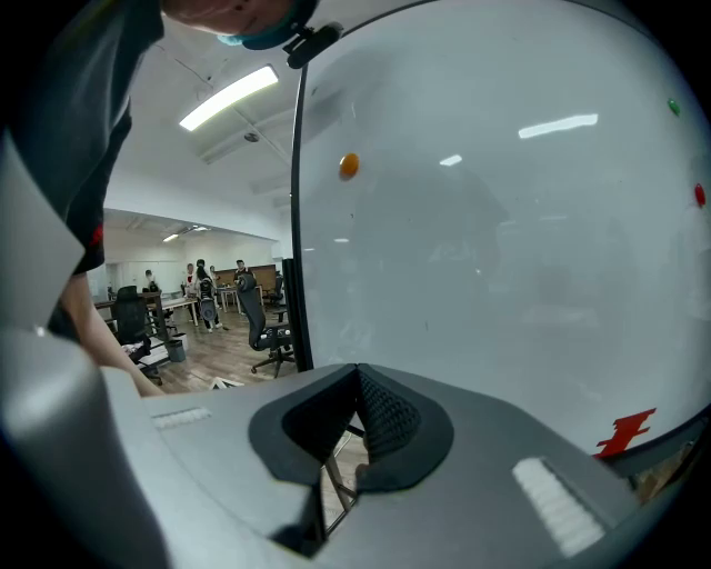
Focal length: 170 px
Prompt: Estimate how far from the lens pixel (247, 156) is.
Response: Roughly 2.48 metres from the viewpoint.

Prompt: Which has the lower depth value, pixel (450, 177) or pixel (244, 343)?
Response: It looks like pixel (450, 177) is nearer.

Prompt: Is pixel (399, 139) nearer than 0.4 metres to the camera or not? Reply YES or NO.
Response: YES

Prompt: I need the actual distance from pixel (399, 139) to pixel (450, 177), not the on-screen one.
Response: They're about 0.09 metres apart.

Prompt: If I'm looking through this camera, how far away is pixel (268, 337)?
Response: Its depth is about 1.59 metres.

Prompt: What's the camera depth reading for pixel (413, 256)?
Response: Looks like 0.20 metres.

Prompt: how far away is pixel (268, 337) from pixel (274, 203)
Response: Just about 4.09 metres.

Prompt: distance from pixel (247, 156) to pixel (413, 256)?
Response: The distance is about 3.98 metres.

